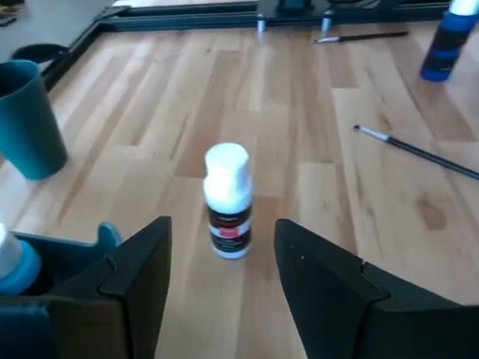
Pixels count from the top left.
Suppose a hand passes sideways just in front of the lens, blocking the teal cup later than the small white-capped paint bottle located at (228, 179). From which side, right or left, did it enter?
Answer:
right
Would it be a mistake to describe the small white-capped paint bottle located at (228, 179) as being to the right of the teal cup in this photo?
Answer:
no
